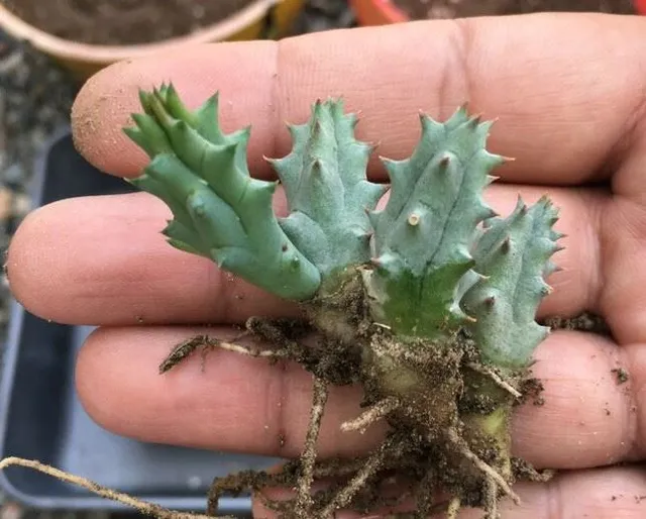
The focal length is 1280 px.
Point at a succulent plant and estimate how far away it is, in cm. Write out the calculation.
Location: (374, 282)
Edges: (172, 88), (526, 473)
Size in pixels = √((526 − 172)² + (473 − 88)²) = 523 px
True size ≈ 6.8 cm
Depth = focal length × true size / size in pixels = 1280 × 6.8 / 523 = 16.6 cm
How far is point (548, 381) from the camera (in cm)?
18.3
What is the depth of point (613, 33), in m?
0.196
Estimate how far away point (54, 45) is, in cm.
24.3
